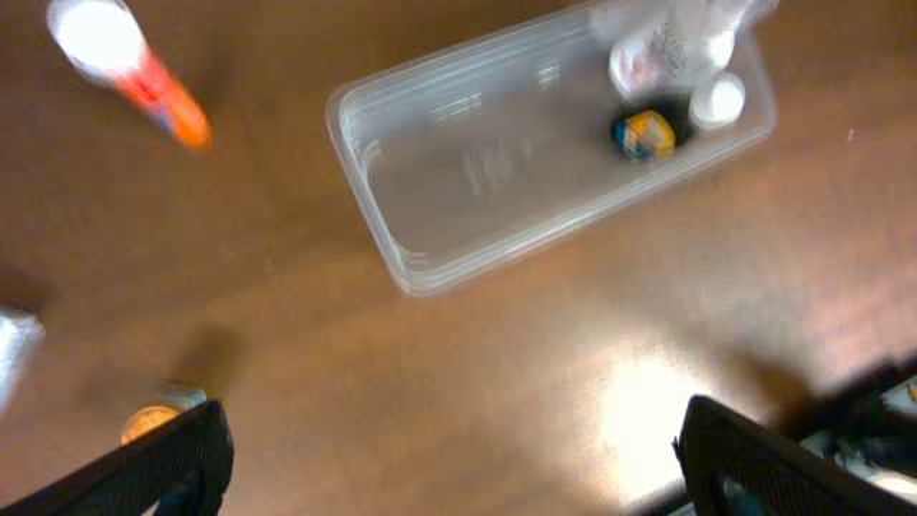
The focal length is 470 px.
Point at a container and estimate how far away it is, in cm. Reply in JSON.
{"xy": [485, 169], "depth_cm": 39.9}
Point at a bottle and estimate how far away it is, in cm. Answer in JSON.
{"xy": [674, 52], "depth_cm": 35.3}
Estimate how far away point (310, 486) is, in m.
0.358
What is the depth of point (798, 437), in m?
0.473
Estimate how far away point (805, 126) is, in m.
0.487
